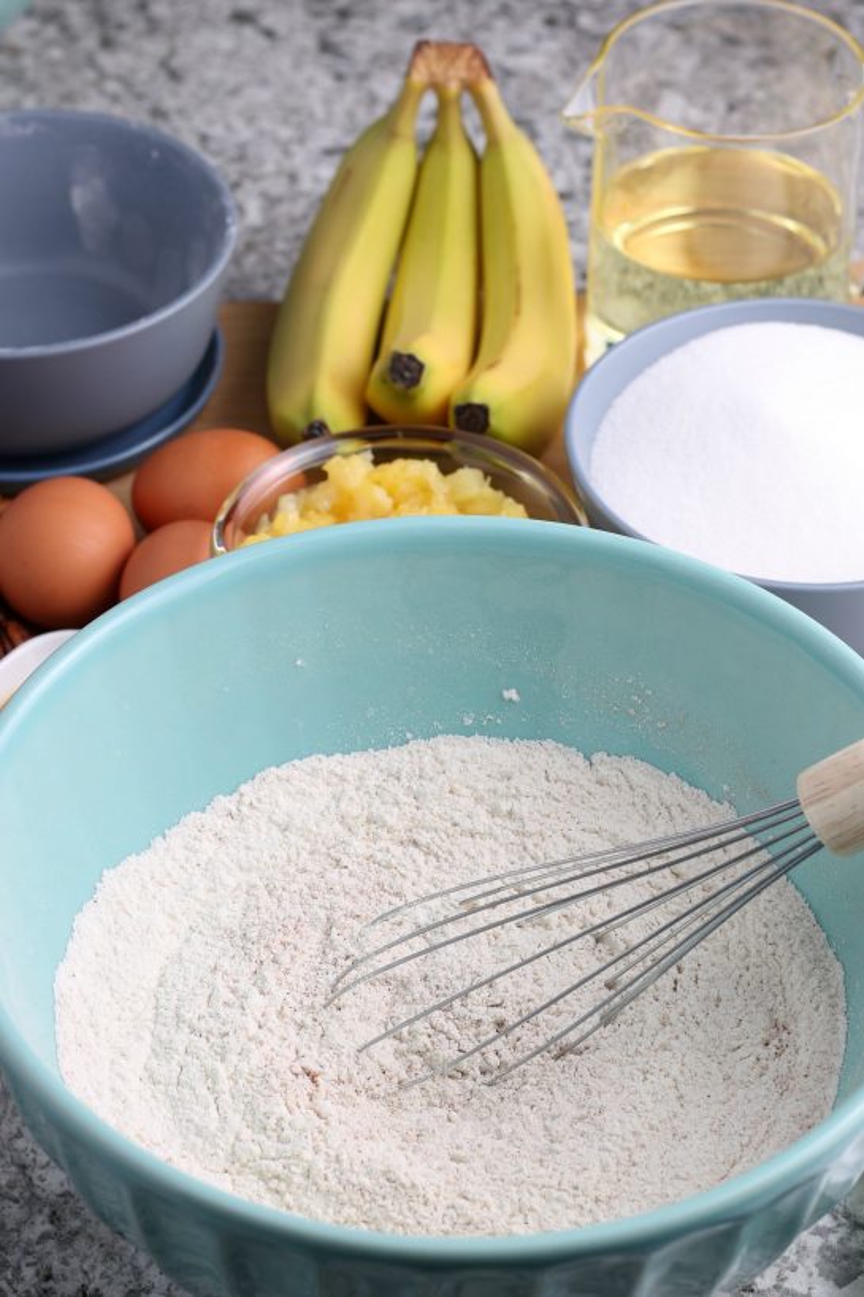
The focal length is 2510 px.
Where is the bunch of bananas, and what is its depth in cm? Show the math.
Location: (439, 276)
Edge pixels: (398, 422), (481, 54)
Size in pixels = √((481 − 398)² + (422 − 54)²) = 377 px
Physical size ≈ 15.3 cm
Depth = focal length × physical size ÷ size in pixels = 2510 × 15.3 ÷ 377 = 101.9 cm
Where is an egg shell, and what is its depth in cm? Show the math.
Location: (195, 474)
Edge pixels: (133, 508), (265, 438)
Size in pixels = √((265 − 133)² + (508 − 438)²) = 149 px
Physical size ≈ 5.7 cm
Depth = focal length × physical size ÷ size in pixels = 2510 × 5.7 ÷ 149 = 96.0 cm
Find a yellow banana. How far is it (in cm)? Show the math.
Location: (520, 292)
Edge pixels: (489, 76), (523, 447)
Size in pixels = √((523 − 489)² + (447 − 76)²) = 373 px
Physical size ≈ 15.0 cm
Depth = focal length × physical size ÷ size in pixels = 2510 × 15.0 ÷ 373 = 100.9 cm
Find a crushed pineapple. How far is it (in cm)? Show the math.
Location: (384, 495)
Edge pixels: (260, 520), (520, 505)
Size in pixels = √((520 − 260)² + (520 − 505)²) = 260 px
Physical size ≈ 9.6 cm
Depth = focal length × physical size ÷ size in pixels = 2510 × 9.6 ÷ 260 = 92.7 cm
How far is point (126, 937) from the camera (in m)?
0.774
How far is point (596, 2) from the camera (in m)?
1.342
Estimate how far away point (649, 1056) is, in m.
0.749
